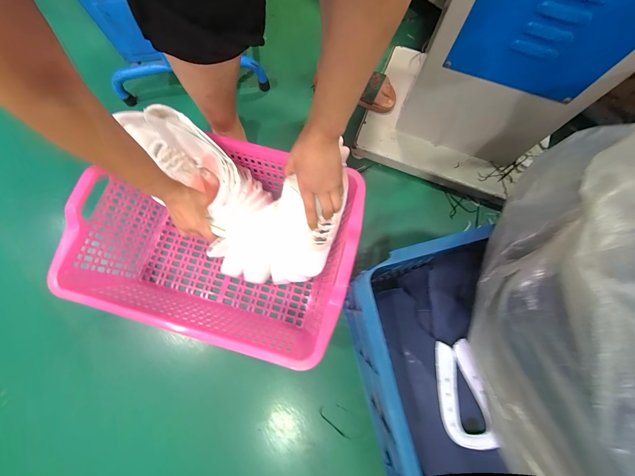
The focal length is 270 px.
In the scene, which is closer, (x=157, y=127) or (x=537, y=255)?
(x=537, y=255)

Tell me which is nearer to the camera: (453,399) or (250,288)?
(453,399)

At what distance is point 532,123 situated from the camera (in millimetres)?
526

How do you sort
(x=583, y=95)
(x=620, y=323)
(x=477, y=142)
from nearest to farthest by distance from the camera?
(x=620, y=323) → (x=583, y=95) → (x=477, y=142)

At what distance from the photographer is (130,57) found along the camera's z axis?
0.652 meters

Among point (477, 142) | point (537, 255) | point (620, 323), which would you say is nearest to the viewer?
point (620, 323)

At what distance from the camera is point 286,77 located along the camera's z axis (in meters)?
0.770

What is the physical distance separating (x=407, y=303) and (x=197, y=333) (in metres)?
0.348

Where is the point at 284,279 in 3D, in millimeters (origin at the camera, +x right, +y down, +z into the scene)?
(-69, 85, 551)

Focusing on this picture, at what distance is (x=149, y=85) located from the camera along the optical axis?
746mm

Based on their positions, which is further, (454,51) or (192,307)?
(192,307)

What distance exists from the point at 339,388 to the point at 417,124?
0.627m

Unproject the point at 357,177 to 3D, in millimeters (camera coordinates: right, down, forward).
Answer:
(77, -117, 515)

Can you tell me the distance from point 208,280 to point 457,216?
0.631 meters

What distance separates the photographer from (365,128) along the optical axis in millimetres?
674

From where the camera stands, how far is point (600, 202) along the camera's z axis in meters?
0.182

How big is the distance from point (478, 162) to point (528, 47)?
0.897 ft

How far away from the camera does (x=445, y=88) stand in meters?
0.542

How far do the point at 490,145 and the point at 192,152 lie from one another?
640mm

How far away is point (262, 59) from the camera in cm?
76.8

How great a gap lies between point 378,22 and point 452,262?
30.6 centimetres

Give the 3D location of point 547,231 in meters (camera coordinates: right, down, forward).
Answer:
(0.225, -0.007, 0.262)

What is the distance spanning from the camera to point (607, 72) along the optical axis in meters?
0.410
